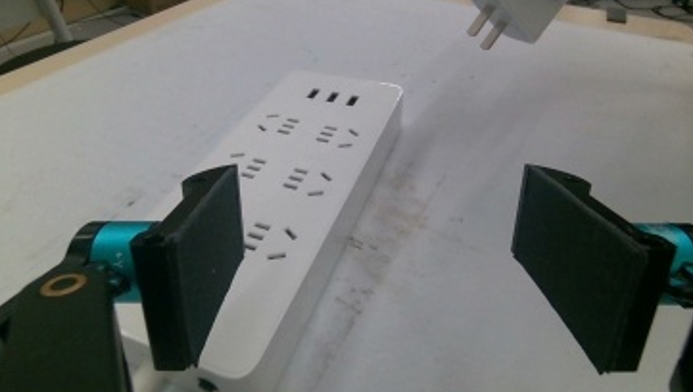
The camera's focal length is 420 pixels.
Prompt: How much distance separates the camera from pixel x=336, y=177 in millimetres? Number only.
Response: 219

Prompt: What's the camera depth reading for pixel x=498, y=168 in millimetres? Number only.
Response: 269

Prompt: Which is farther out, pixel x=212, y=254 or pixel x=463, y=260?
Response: pixel x=463, y=260

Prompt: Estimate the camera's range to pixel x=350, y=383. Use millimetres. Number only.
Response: 171

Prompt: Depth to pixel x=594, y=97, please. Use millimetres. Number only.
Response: 332

